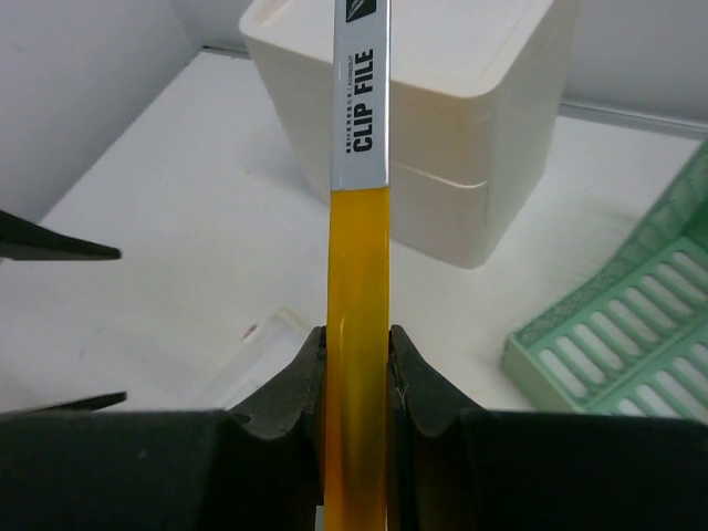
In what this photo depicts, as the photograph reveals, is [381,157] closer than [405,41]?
Yes

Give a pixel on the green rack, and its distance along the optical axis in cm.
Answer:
[631,321], 44.2 cm

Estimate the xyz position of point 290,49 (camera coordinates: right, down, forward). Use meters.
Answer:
(-0.061, -0.195, 0.385)

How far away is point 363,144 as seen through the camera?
0.128m

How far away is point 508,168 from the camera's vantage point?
41.6 centimetres

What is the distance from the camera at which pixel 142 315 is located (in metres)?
0.575

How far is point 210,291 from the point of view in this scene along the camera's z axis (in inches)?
22.53

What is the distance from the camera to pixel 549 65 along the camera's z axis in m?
0.381

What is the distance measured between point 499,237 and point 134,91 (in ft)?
2.402

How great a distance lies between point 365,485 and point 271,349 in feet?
1.352

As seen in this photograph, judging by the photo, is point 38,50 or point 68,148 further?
point 68,148

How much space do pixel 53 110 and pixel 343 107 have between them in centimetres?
80.4

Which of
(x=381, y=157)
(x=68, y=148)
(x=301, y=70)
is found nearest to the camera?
(x=381, y=157)

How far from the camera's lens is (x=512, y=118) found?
0.360 metres

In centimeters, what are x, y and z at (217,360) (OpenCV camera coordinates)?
(-17.0, 11.0, 52.0)

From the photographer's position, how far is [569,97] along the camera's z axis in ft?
2.087

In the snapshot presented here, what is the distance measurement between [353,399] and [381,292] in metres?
0.030

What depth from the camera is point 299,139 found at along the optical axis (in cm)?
50.0
